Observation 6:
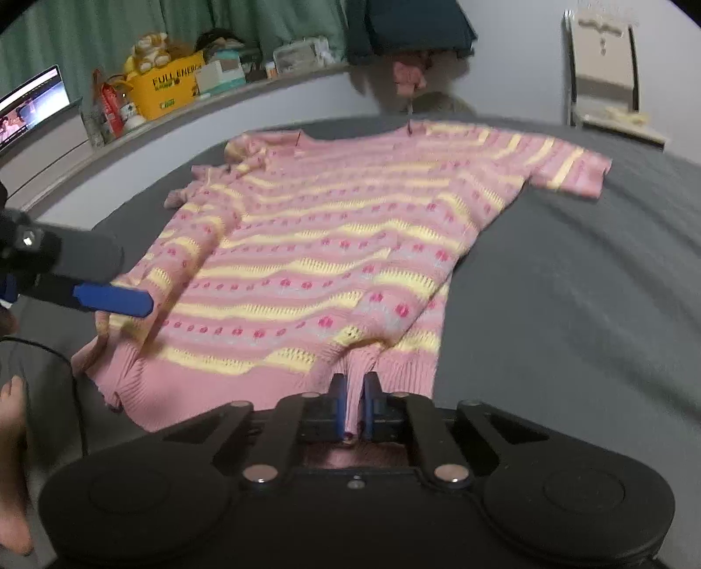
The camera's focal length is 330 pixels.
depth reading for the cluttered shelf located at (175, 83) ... 87.2cm.
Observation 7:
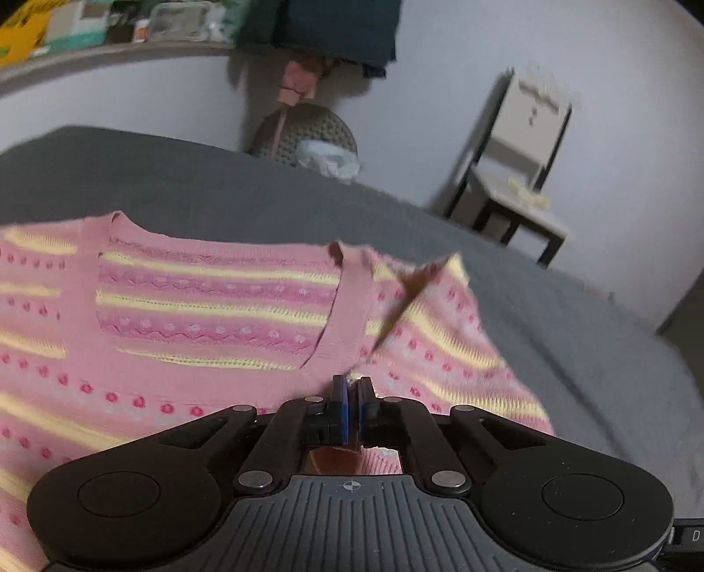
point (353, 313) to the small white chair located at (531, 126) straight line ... 146.9cm.
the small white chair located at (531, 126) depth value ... 114.8cm.
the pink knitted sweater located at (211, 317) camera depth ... 18.5cm.
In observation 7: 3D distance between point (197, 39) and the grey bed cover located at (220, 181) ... 81.0cm.
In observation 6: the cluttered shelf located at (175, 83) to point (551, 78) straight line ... 168.3cm.
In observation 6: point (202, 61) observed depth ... 94.1cm.
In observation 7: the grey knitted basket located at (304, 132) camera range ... 132.8cm.
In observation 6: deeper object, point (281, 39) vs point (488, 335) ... Point (281, 39).
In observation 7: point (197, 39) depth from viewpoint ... 66.0cm.
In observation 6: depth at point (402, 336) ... 18.6cm.
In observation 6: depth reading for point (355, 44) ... 108.1cm.
